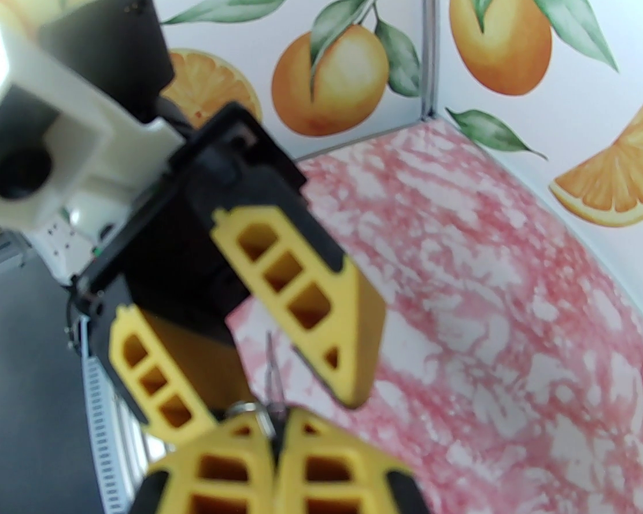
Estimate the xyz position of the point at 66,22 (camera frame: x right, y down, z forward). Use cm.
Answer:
(-10.4, -9.8, 11.0)

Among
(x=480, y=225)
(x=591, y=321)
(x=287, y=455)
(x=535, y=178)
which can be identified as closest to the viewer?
(x=287, y=455)

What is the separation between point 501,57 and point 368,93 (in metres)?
0.325

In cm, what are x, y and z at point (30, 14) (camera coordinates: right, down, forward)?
(-47.1, -40.4, 38.9)

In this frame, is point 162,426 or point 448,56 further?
point 448,56

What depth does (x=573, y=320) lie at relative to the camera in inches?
18.76

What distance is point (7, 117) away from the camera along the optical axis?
0.185 ft

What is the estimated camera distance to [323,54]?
70.5cm

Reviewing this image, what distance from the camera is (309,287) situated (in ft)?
0.337

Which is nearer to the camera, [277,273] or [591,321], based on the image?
[277,273]

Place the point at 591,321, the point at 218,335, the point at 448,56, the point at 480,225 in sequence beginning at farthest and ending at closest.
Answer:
the point at 448,56 → the point at 480,225 → the point at 591,321 → the point at 218,335

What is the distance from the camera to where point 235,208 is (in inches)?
4.34

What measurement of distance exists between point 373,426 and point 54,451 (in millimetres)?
451

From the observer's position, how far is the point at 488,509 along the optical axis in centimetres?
33.3

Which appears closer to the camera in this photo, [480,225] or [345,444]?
[345,444]

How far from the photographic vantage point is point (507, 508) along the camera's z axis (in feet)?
1.076

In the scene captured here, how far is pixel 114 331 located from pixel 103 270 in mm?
24

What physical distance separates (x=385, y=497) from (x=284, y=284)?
6.9 centimetres

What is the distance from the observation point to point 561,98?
51.5 cm

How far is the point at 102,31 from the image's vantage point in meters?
0.121

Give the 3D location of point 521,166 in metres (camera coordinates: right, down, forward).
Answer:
(0.413, -0.178, 0.689)

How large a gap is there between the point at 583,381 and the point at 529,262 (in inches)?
8.55

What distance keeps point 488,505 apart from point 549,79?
2.130 feet
